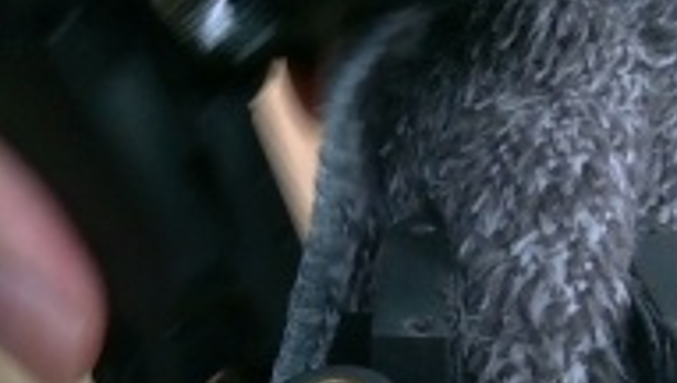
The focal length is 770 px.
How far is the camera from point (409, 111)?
0.107 meters

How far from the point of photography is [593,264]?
8.0 centimetres

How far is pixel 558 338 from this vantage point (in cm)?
7.6

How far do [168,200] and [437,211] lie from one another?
0.032m

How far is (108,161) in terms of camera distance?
94 mm

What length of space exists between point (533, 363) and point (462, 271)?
0.014m

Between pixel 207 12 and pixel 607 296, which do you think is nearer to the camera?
pixel 607 296

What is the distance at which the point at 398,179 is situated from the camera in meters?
0.104

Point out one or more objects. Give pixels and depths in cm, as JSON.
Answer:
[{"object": "cloth", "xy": [565, 122], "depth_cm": 9.1}]

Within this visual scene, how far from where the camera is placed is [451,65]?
103 mm

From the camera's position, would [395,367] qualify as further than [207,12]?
No

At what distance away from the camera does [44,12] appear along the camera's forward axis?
0.091 m

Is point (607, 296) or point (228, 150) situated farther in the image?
point (228, 150)

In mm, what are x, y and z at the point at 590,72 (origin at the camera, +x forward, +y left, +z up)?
(94, -32, 15)

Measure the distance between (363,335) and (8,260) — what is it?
4.3 cm

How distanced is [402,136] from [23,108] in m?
0.046

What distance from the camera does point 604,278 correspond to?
7.9 centimetres

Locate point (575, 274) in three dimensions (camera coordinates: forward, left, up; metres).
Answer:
(0.080, -0.026, -0.009)
